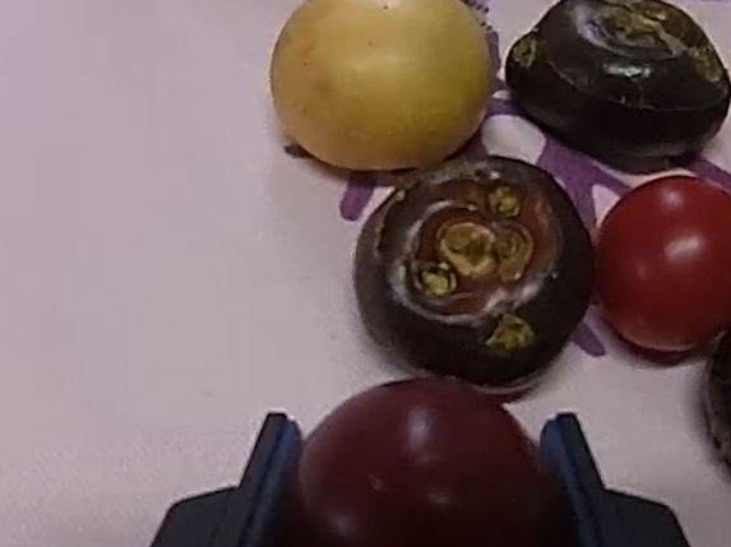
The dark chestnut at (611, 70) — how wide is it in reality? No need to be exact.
It measures about 4 centimeters.

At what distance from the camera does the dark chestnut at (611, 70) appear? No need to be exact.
I'd say 15 centimeters.

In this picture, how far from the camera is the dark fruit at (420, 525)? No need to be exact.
It's roughly 9 centimeters from the lens.

